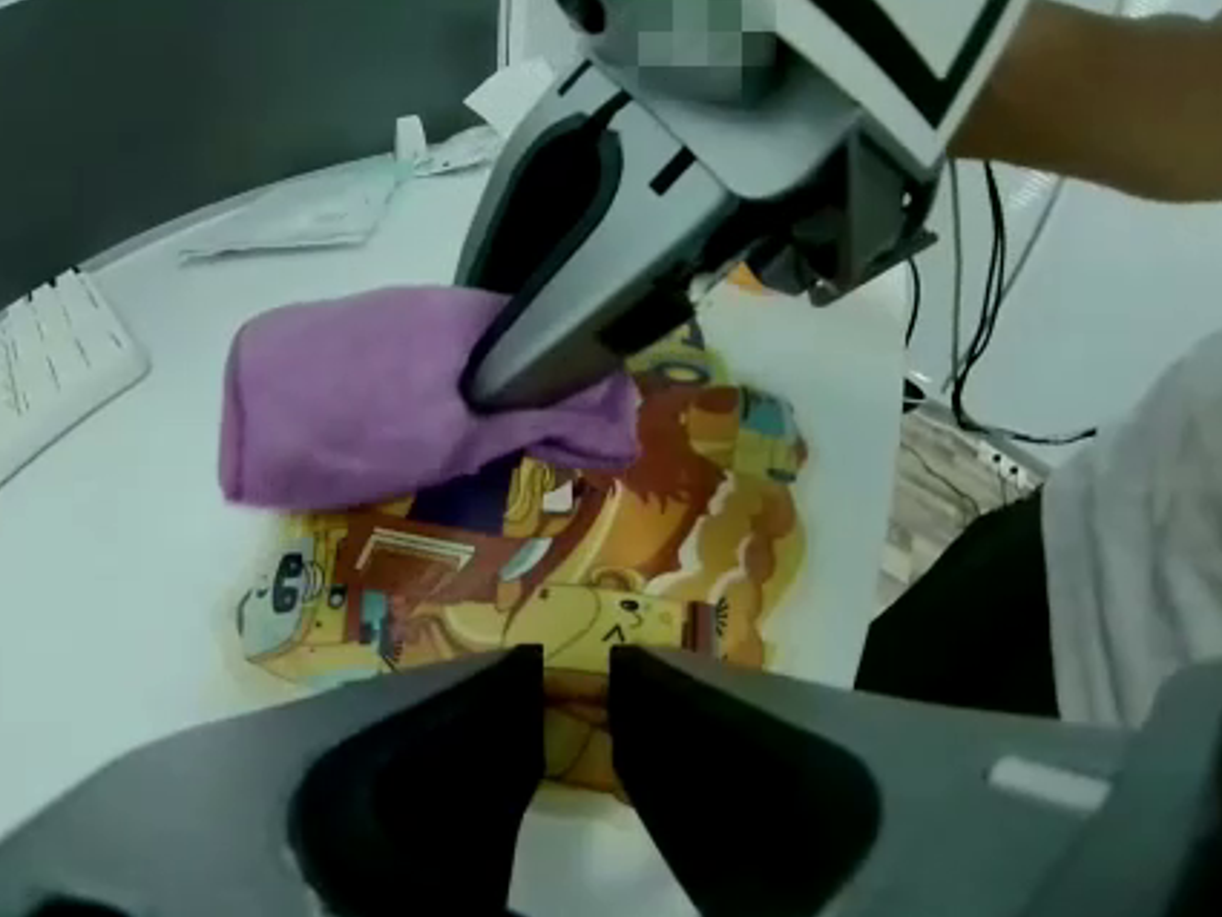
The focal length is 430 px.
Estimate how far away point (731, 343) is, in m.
0.23
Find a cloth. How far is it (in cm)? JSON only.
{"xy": [380, 398], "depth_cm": 13.0}
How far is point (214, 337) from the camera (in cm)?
20.3
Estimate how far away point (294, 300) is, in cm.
23.3
